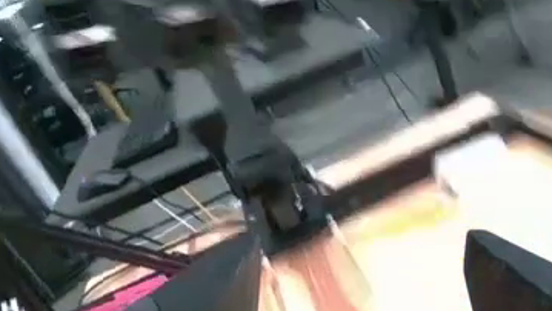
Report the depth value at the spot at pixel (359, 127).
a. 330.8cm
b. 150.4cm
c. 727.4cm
a. 330.8cm
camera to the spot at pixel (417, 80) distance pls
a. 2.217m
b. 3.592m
b. 3.592m
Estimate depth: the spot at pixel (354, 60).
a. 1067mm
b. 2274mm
a. 1067mm
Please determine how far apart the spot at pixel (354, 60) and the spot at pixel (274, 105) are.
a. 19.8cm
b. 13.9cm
a. 19.8cm
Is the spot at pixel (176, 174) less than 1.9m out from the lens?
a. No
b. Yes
b. Yes
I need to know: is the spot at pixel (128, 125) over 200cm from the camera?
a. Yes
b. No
b. No
